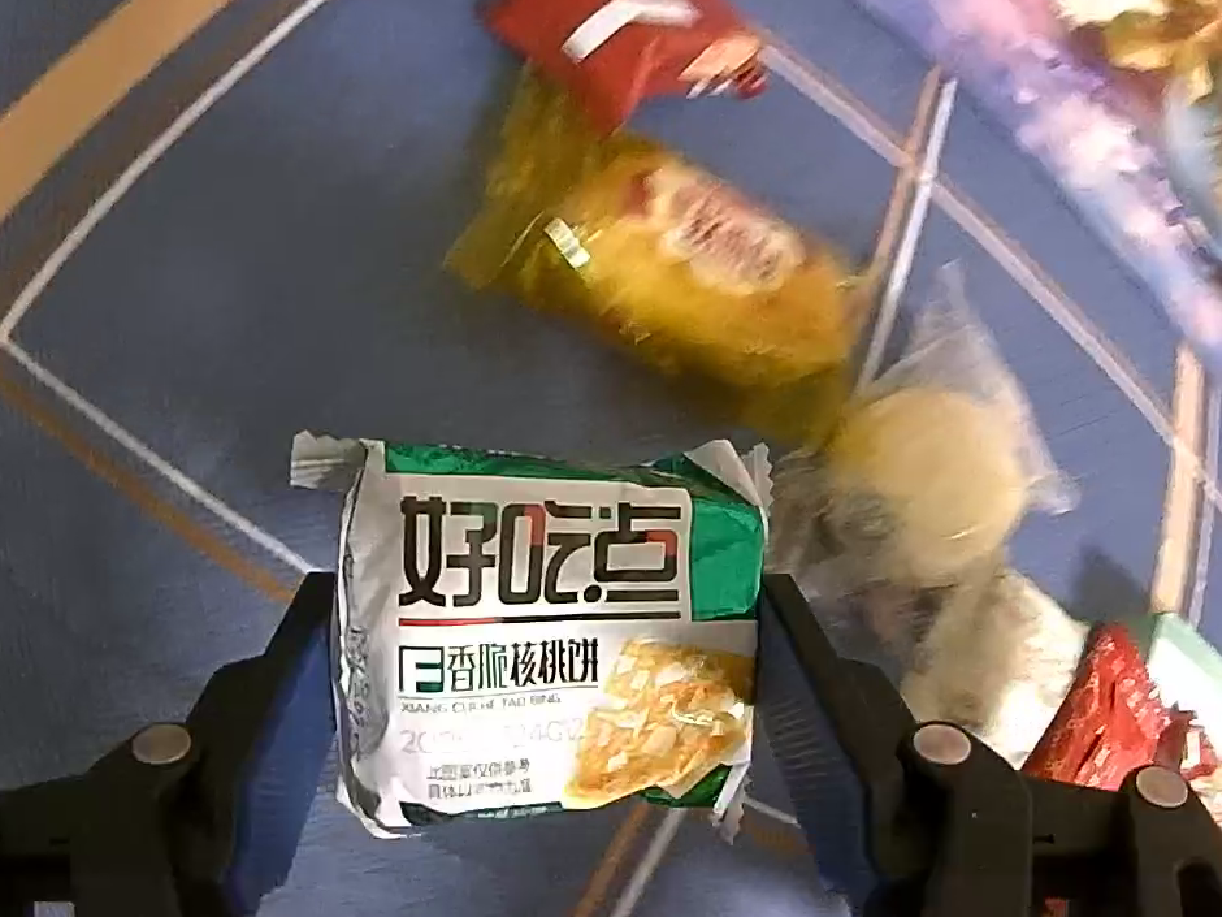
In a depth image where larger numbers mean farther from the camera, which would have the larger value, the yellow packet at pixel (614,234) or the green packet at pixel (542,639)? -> the yellow packet
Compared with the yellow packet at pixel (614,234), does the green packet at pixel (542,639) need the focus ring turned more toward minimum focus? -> yes
